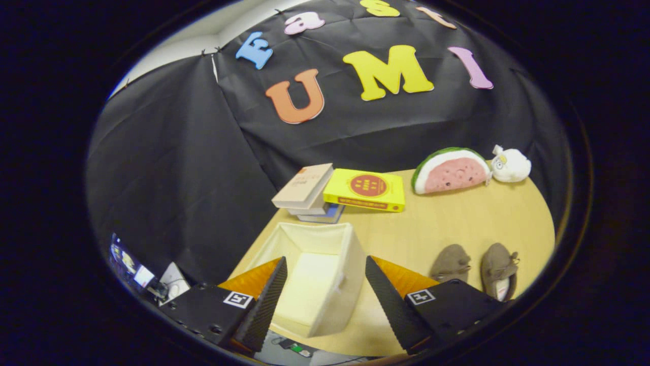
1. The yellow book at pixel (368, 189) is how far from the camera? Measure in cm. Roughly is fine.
52
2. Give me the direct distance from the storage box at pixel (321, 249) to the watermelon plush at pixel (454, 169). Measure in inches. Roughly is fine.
19
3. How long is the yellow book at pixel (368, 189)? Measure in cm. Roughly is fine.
26
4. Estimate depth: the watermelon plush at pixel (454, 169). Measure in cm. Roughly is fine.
41
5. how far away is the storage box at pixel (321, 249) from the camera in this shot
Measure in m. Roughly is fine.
0.38
